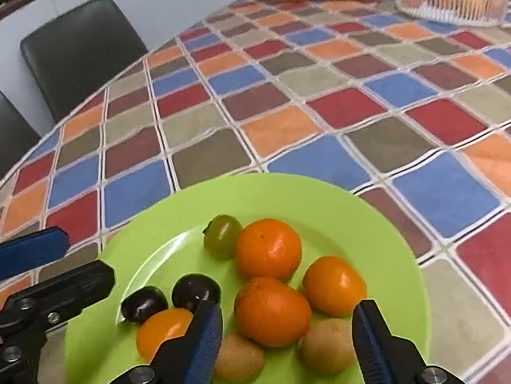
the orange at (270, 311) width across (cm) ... 3.9
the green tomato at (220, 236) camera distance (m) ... 0.222
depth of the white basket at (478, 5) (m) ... 0.491
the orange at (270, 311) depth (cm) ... 16.3
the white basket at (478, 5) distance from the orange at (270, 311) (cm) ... 65.1
